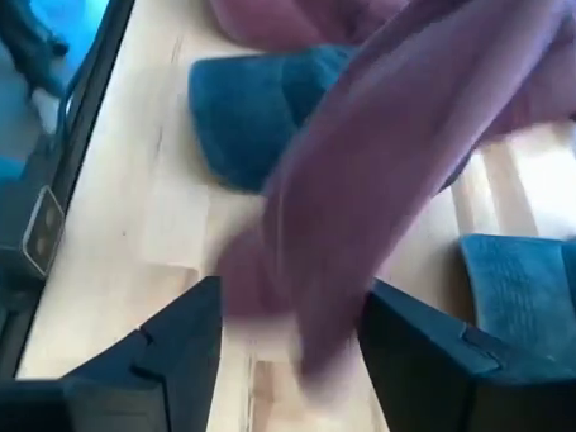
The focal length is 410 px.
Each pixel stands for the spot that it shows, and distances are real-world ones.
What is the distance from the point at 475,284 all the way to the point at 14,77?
1365mm

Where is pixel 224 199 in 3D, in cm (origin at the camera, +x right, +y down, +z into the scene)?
(-4.9, -1.3, 31.2)

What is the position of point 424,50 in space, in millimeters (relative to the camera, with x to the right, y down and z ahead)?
(37, -45, 115)

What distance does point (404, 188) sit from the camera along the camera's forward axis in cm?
11.0

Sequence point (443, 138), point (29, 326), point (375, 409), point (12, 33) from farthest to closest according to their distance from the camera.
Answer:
point (12, 33) > point (375, 409) > point (29, 326) > point (443, 138)

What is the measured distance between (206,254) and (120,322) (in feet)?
0.241

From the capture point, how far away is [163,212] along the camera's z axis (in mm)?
291

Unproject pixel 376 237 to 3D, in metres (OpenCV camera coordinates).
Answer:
(0.023, 0.006, 0.111)

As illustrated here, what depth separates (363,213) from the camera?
0.376 ft

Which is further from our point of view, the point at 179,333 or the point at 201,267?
the point at 201,267

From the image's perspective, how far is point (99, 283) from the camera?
0.835ft

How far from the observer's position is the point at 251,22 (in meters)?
0.380

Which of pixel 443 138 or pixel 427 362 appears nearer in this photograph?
pixel 427 362

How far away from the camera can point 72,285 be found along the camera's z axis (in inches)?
9.77

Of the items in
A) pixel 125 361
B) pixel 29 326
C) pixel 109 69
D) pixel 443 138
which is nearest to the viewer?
pixel 125 361

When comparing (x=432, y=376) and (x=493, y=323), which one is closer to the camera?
(x=432, y=376)

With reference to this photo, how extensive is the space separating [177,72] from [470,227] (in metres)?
0.292

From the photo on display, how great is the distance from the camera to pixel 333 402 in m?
0.269

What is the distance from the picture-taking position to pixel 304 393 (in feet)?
0.871

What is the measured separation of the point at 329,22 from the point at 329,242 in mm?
339

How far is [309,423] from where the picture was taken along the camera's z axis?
0.846ft

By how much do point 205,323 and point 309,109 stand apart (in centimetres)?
24.9
